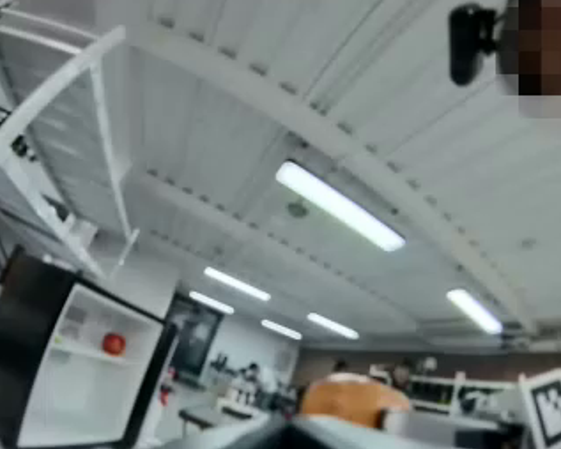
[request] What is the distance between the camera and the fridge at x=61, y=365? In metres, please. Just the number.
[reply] 0.63
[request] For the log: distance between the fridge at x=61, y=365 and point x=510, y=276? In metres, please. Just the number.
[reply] 3.77
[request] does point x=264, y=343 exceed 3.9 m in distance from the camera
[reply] yes
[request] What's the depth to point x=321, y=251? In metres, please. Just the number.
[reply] 3.49
